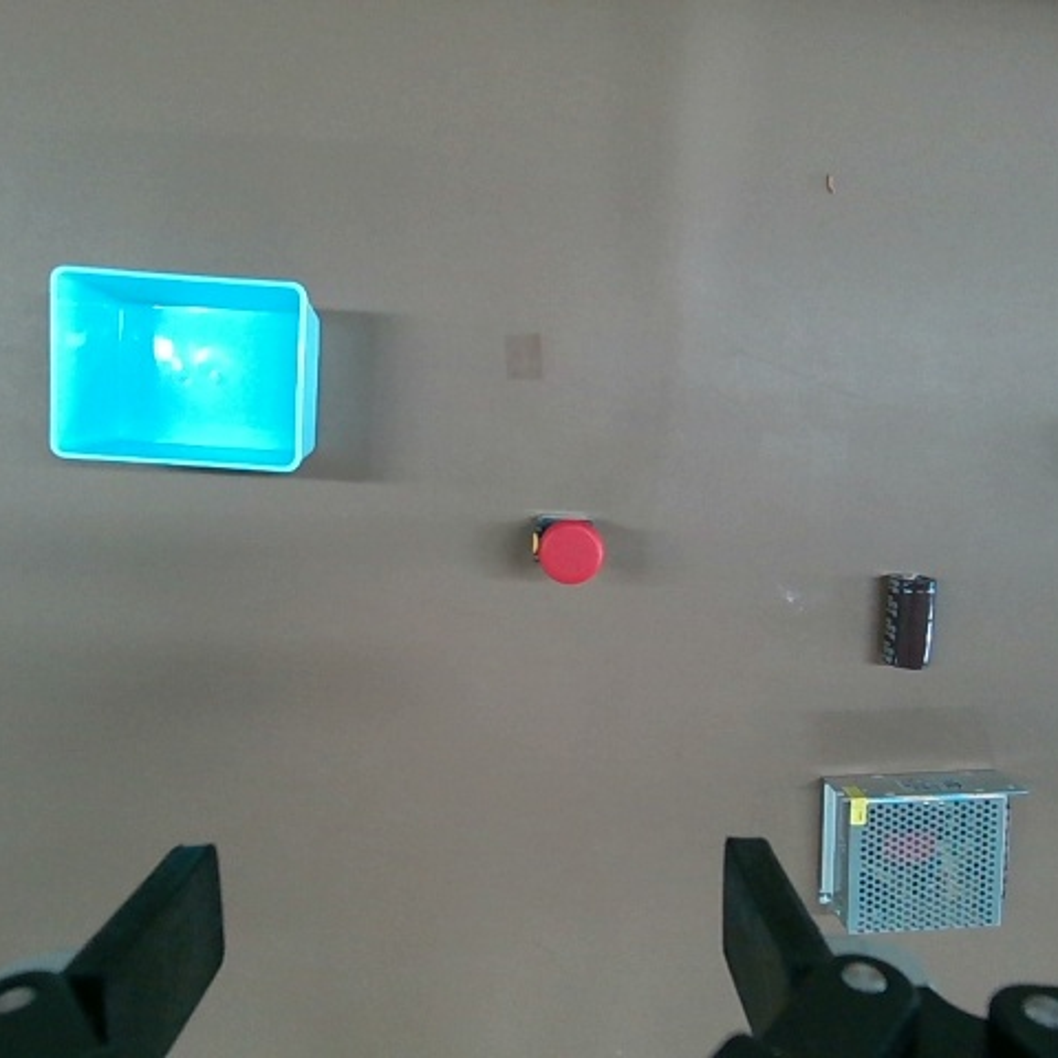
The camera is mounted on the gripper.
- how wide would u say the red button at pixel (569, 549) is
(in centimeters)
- Roughly 4 cm.
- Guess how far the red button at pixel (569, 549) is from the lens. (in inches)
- Roughly 20 in.
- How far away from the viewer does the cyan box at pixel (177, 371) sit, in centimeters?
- About 56 cm from the camera.
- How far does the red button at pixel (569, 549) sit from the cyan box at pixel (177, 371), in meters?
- Looks like 0.29 m.
